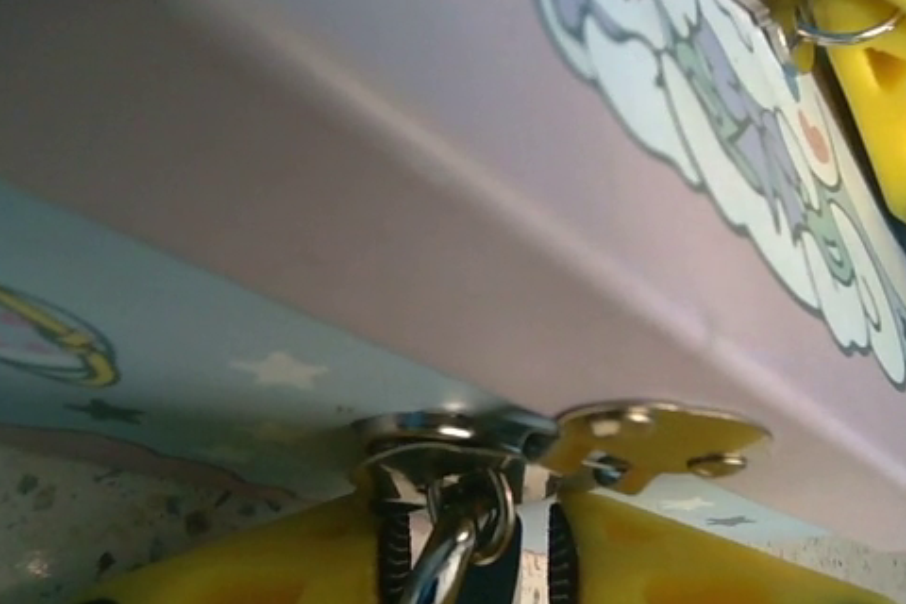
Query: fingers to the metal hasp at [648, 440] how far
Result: About 35 mm.
